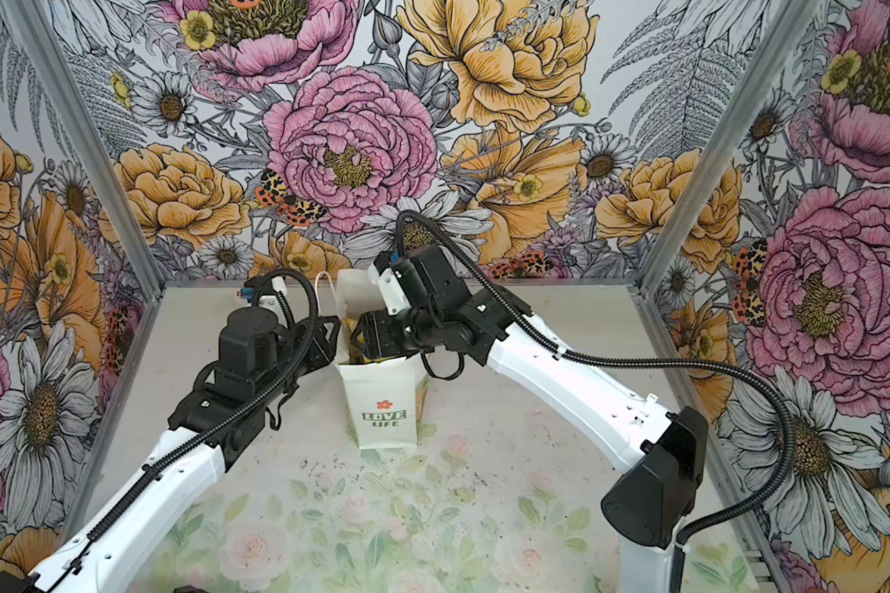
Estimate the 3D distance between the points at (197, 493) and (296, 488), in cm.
41.1
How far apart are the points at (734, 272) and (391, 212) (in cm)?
68.0
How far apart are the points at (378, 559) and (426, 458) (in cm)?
19.8
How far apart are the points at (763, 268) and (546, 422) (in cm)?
46.4
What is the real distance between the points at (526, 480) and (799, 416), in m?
0.445
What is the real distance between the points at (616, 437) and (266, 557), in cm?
60.1
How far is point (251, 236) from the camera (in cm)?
117.9
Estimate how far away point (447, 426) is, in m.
0.994
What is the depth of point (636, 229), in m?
1.168
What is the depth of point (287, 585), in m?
0.815
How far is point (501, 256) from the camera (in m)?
1.225
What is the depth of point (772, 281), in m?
0.890
